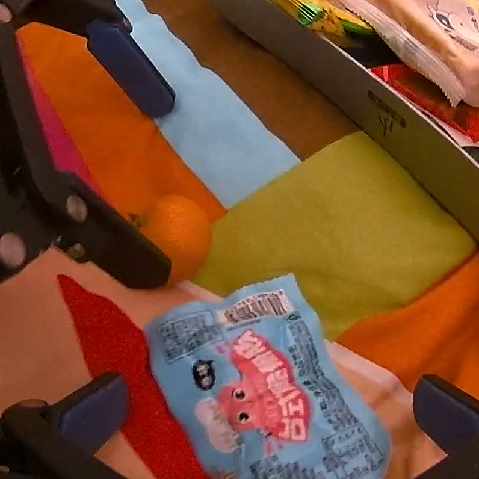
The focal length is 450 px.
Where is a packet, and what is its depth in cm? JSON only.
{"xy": [272, 405], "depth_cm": 14.0}
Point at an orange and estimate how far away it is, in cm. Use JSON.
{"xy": [180, 234], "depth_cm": 15.8}
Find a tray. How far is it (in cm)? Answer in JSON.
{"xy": [447, 166], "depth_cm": 16.3}
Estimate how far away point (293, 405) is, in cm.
14.2
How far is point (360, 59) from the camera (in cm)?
19.8
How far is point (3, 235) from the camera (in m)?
0.08
